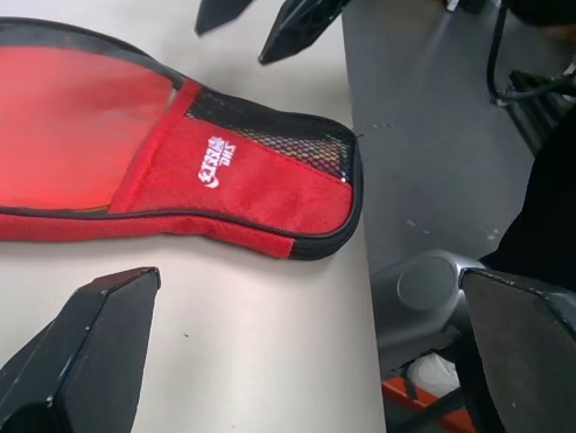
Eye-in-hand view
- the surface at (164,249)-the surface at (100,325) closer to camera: The surface at (100,325).
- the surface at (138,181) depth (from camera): 23 cm.
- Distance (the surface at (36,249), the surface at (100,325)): 16 cm.
